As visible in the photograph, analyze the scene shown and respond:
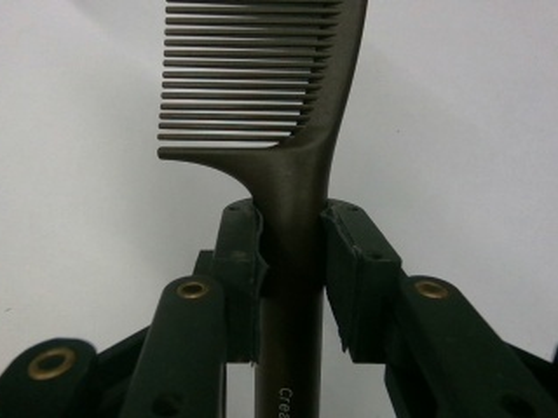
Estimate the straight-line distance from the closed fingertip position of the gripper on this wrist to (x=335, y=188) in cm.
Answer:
7.6

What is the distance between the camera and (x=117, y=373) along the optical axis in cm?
6.2

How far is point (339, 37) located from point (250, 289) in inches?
2.19

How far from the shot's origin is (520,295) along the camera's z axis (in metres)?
0.18

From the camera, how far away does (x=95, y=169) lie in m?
0.17

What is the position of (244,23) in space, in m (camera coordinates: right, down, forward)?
(-0.007, -0.040, 0.080)

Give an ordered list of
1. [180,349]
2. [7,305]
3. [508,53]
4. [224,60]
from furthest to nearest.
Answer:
1. [508,53]
2. [7,305]
3. [224,60]
4. [180,349]

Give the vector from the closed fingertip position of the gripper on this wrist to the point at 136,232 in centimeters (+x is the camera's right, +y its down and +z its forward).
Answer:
(-6.6, 0.4, 5.3)

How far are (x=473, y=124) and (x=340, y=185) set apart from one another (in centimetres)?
8.2

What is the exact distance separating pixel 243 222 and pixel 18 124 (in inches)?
6.17

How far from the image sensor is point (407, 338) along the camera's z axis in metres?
0.06

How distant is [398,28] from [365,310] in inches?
7.84

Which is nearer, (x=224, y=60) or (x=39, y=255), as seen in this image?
(x=224, y=60)

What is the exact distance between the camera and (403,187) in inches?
7.40

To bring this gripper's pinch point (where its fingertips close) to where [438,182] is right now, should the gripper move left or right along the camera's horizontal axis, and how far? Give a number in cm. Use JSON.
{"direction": "right", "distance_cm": 7.6}

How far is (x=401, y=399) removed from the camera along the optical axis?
0.211 feet

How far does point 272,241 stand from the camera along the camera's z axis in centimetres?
8.7

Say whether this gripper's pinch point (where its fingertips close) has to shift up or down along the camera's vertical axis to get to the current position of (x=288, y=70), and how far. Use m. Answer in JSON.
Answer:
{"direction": "up", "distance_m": 0.036}

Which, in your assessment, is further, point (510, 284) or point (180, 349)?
point (510, 284)

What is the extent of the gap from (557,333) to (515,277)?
2.8cm

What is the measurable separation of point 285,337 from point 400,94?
161 mm

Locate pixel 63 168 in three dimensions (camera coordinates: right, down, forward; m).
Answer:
(-0.101, -0.019, 0.171)

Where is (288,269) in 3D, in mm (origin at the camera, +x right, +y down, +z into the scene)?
(2, 14, 88)

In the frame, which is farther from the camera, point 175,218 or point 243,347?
point 175,218

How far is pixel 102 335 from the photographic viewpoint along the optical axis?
150 mm

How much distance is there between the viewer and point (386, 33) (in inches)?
8.59

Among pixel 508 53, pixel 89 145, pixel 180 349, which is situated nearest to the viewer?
pixel 180 349
